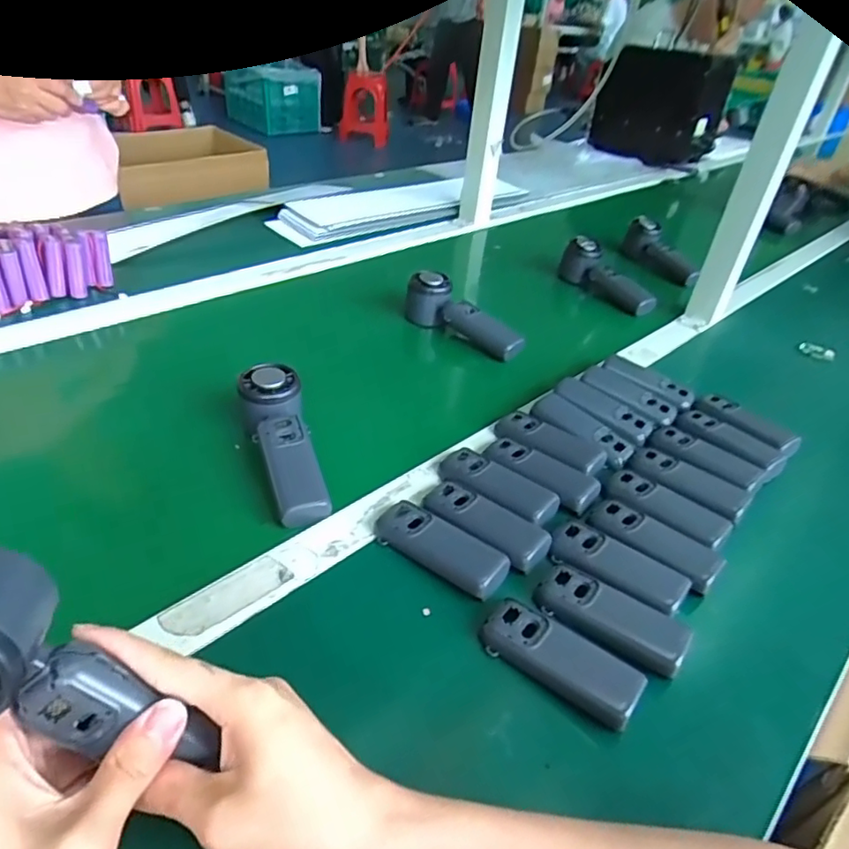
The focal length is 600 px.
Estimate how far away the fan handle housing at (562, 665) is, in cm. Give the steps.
Edges: (489, 614), (636, 706)
Real size ≈ 11.4 cm
Apparent size = √((636 - 489)² + (706 - 614)²) = 173 px
Distance = focal length · real size / apparent size = 600 · 11.4 / 173 = 39.5 cm
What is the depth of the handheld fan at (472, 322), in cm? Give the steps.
Edges: (406, 291), (524, 342)
Real size ≈ 15.8 cm
Apparent size = √((524 - 406)² + (342 - 291)²) = 129 px
Distance = focal length · real size / apparent size = 600 · 15.8 / 129 = 73.5 cm
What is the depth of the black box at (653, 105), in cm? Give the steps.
Edges: (682, 49), (647, 165)
Real size ≈ 30.6 cm
Apparent size = √((682 - 647)² + (165 - 49)²) = 121 px
Distance = focal length · real size / apparent size = 600 · 30.6 / 121 = 151.7 cm
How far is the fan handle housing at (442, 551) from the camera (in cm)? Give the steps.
Edges: (381, 514), (502, 583)
Real size ≈ 10.6 cm
Apparent size = √((502 - 381)² + (583 - 514)²) = 139 px
Distance = focal length · real size / apparent size = 600 · 10.6 / 139 = 45.8 cm
